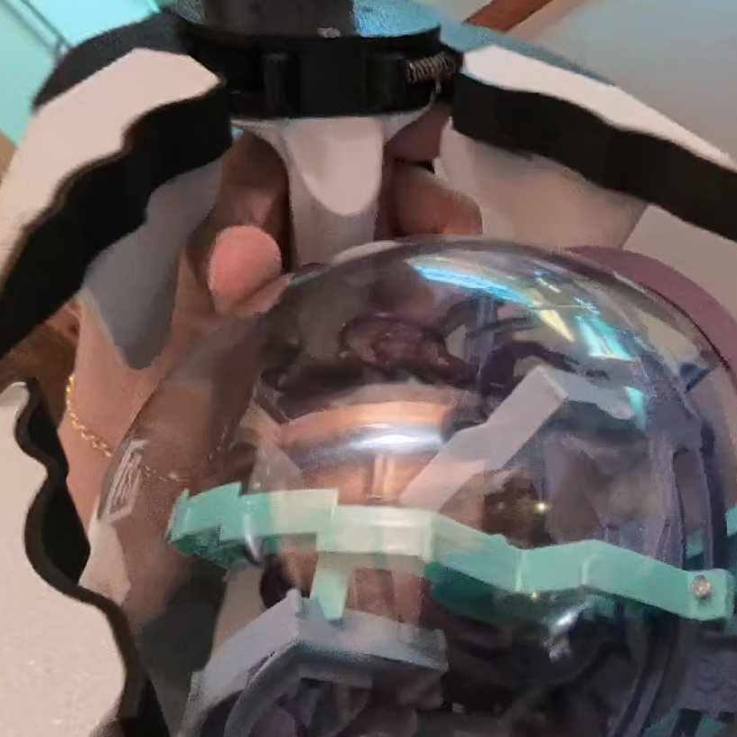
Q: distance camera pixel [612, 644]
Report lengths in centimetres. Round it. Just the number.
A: 11
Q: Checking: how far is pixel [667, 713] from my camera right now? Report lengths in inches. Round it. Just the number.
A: 4
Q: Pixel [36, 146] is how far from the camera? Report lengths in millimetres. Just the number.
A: 144
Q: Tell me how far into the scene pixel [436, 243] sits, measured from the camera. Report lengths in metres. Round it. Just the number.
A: 0.16
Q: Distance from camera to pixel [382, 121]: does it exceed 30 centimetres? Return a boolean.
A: False
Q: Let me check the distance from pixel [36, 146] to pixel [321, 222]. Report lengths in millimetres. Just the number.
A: 75
